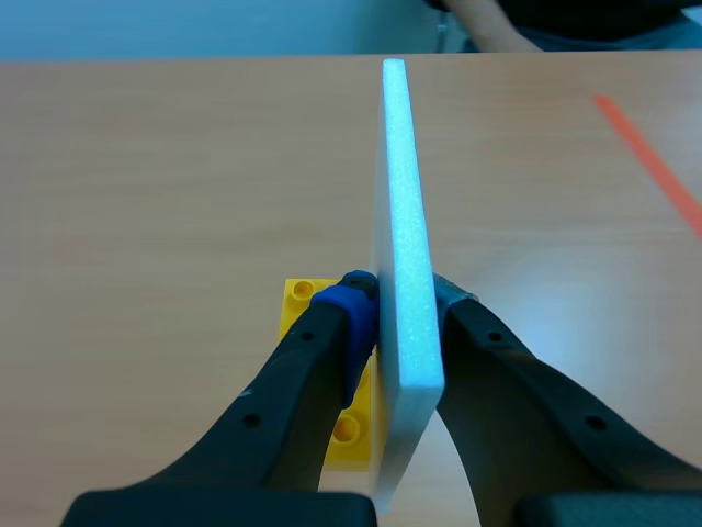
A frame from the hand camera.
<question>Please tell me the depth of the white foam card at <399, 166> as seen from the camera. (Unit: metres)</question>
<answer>0.104 m.</answer>
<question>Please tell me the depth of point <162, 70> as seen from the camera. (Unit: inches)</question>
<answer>17.2 in.</answer>
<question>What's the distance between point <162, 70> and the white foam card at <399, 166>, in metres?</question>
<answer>0.431 m.</answer>
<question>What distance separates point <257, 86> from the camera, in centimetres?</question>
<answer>42.1 cm.</answer>
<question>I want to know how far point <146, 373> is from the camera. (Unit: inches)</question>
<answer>9.4 in.</answer>
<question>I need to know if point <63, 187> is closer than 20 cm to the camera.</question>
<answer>No.</answer>
